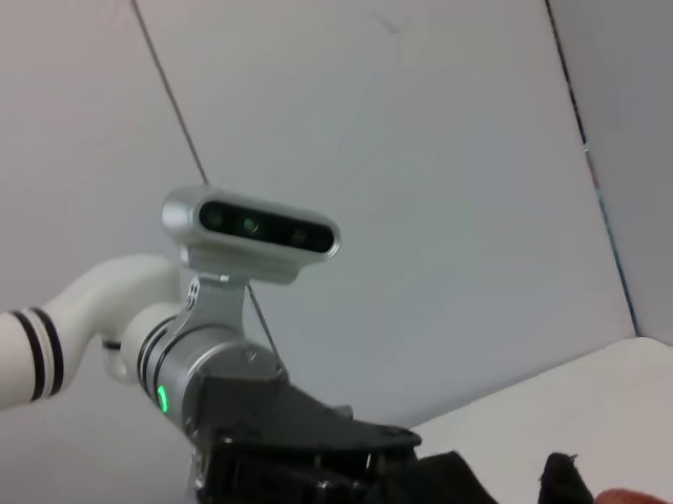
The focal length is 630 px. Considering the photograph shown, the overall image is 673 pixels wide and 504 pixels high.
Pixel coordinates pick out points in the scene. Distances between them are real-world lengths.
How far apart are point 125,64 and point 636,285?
0.61 metres

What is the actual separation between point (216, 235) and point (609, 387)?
1.735 ft

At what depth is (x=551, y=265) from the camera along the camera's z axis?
2.494 ft

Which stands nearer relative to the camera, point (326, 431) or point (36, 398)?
point (326, 431)

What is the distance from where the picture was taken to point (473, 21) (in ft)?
2.29

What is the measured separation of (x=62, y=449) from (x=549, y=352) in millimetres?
580

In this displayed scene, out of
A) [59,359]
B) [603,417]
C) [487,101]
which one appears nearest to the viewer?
[59,359]

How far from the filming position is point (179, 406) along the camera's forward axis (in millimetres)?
305

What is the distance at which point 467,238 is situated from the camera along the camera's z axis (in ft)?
2.43

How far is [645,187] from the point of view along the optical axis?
66.1 cm

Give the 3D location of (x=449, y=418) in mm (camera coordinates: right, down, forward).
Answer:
(121, 190, 734)

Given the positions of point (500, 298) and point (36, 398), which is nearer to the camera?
point (36, 398)

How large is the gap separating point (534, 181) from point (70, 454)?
2.020ft

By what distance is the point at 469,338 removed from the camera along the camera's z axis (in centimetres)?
76.3

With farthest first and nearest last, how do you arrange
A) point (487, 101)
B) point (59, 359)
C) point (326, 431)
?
point (487, 101), point (59, 359), point (326, 431)

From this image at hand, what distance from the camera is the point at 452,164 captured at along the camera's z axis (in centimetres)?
72.3

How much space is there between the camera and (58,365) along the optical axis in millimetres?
413

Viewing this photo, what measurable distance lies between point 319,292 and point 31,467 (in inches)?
15.01

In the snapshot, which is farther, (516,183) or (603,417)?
(516,183)

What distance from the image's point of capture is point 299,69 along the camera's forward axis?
0.68 m

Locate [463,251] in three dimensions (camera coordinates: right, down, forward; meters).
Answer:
(0.139, -0.003, 0.743)

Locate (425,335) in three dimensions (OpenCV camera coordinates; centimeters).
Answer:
(9.6, 9.7, 75.5)

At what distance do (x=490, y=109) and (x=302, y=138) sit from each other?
0.702ft
